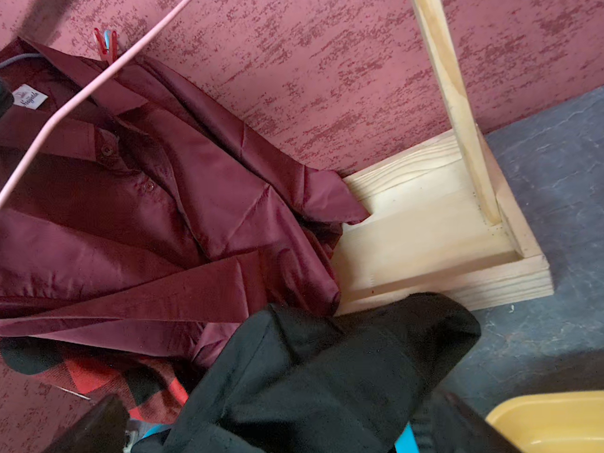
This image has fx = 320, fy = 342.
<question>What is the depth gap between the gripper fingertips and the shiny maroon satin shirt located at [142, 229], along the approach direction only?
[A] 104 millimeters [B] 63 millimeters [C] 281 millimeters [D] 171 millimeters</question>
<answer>C</answer>
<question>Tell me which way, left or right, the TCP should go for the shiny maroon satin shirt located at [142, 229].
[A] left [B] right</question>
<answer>A</answer>
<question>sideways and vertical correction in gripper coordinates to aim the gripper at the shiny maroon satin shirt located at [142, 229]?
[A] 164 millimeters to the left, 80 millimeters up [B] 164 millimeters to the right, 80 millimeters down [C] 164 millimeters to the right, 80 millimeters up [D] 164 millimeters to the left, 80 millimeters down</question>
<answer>D</answer>
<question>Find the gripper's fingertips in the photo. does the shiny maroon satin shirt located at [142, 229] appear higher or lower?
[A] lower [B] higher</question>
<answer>B</answer>
